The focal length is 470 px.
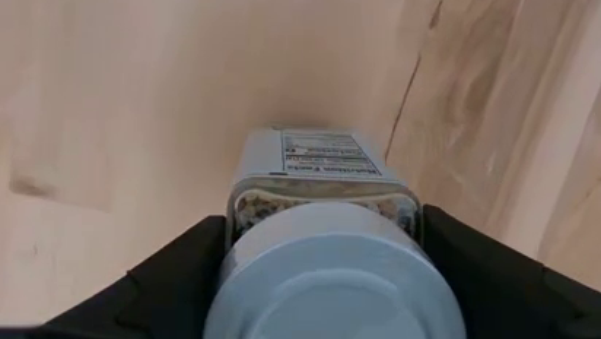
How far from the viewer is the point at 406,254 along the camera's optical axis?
74 millimetres

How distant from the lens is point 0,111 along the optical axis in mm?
170

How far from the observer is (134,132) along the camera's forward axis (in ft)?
0.586

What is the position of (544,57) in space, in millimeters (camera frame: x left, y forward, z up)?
(-97, 191, 44)

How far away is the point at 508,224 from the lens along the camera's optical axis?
8.28 inches

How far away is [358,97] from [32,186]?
133 millimetres

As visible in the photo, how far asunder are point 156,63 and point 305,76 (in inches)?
2.22

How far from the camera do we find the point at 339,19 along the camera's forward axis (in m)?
0.177

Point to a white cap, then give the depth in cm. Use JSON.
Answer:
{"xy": [327, 310], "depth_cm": 7.4}

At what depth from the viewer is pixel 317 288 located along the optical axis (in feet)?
0.239

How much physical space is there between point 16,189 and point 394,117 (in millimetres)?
152

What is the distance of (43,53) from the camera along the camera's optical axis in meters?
0.166

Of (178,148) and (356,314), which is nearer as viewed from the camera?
(356,314)

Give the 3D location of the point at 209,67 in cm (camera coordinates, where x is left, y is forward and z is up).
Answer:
(3.5, 17.5, 3.8)

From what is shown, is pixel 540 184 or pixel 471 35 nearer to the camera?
pixel 471 35

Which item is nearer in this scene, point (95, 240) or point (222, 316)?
point (222, 316)

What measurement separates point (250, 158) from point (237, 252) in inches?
1.70

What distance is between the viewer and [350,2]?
175mm
